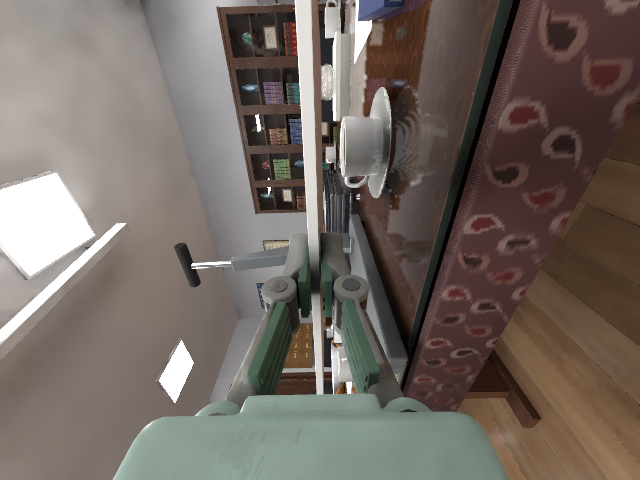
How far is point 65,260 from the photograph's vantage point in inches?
77.68

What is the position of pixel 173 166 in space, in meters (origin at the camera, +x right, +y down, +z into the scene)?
(-2.149, -1.078, 3.466)

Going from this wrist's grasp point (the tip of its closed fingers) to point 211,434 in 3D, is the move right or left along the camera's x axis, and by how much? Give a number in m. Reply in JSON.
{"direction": "left", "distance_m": 0.019}

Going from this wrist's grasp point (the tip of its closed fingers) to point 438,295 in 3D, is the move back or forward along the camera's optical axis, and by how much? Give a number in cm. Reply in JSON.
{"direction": "forward", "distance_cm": 7.9}

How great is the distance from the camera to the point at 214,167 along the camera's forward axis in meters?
3.959

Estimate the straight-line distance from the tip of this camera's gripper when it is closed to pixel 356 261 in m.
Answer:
0.326

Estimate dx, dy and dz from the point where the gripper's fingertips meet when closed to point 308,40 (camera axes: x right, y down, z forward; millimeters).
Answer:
(-2, -76, -62)

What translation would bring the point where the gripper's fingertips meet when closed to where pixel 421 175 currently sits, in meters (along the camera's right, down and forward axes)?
(0.097, -0.074, 0.086)

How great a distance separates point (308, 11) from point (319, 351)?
6.44 inches

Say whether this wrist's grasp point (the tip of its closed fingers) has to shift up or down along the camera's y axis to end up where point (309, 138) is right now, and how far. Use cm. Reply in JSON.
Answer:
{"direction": "up", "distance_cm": 5.1}

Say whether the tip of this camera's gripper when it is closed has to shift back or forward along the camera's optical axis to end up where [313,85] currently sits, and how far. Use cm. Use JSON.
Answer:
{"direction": "back", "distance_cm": 5.6}

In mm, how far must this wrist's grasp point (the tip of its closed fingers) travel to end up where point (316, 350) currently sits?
61

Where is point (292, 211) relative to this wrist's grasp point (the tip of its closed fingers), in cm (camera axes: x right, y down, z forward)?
(-46.7, -49.9, 389.2)

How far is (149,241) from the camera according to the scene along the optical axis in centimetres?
294.0

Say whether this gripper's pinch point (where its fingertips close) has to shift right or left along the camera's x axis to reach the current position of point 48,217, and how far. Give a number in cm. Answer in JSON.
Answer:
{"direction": "left", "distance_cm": 210.1}

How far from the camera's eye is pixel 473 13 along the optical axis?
14.2 centimetres

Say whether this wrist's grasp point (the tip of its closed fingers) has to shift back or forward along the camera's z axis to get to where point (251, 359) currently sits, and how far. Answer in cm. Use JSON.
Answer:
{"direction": "back", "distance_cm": 6.2}

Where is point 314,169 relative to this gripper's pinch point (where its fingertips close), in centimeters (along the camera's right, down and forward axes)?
(0.0, -4.1, -4.1)
